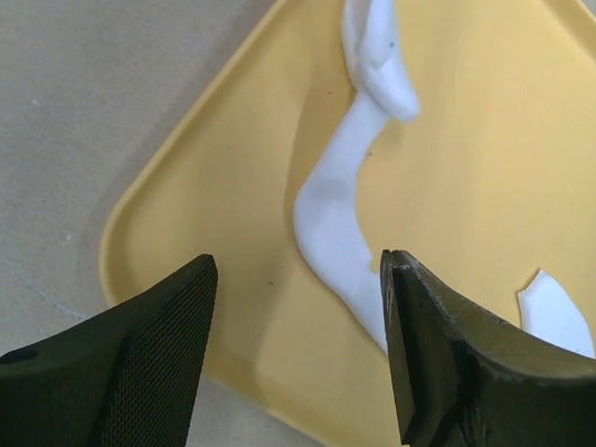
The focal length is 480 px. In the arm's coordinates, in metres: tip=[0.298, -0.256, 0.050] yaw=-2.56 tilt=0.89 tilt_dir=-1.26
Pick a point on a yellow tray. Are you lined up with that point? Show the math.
Yellow tray: at (548, 172)
Spot straight below the gripper: (278, 246)
Gap right in the picture ≈ 0.132 m
Gap up in the picture ≈ 0.030 m
Picture right, in the arm's axes = (cos(yaw), sin(yaw)) = (cos(-2.56), sin(-2.56)) = (-0.836, -0.549)
Picture up, in the arm's axes = (-sin(yaw), cos(yaw)) = (0.549, -0.836)
Move = gap right × picture right + gap up × picture up = 0.132 × (-0.836, -0.549) + 0.030 × (0.549, -0.836) = (-0.094, -0.098) m
New position = tip + move = (0.298, -0.256) + (-0.094, -0.098) = (0.204, -0.354) m
Distance to move = √((-0.094)² + (-0.098)²) = 0.136 m
Lined up (within 0.02 m)? 0.136 ≥ 0.02, so no
